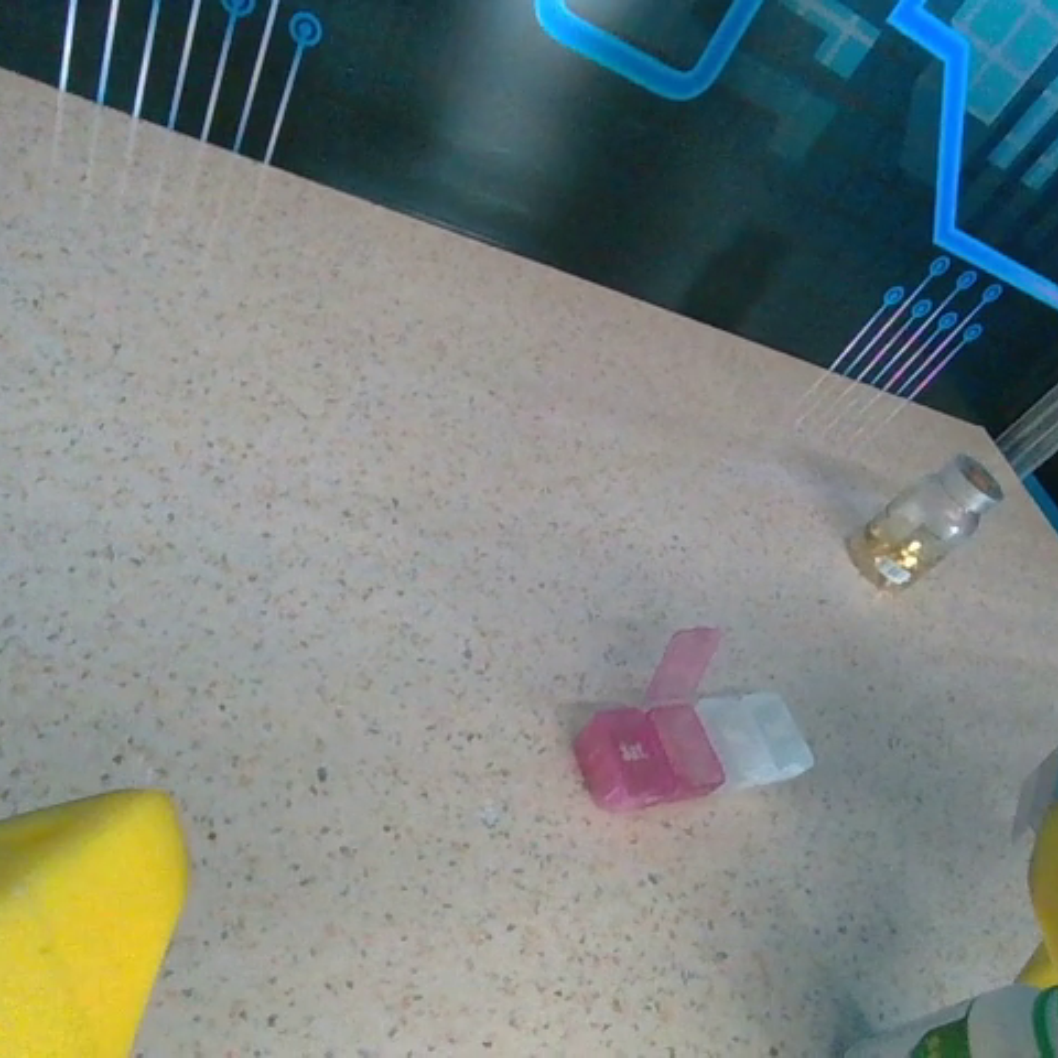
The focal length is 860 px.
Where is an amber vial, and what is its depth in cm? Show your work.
Pixel: (918, 532)
Opposite edges: (863, 574), (987, 468)
Span in the image = √((987 − 863)² + (574 − 468)²) = 163 px
Real span ≈ 10.2 cm
Depth = focal length × real span ÷ span in the image = 860 × 10.2 ÷ 163 = 53.8 cm
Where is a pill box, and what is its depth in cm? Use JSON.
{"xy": [686, 752], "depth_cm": 36.2}
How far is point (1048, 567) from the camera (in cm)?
75.2
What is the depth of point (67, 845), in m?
0.076
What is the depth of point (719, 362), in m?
0.676
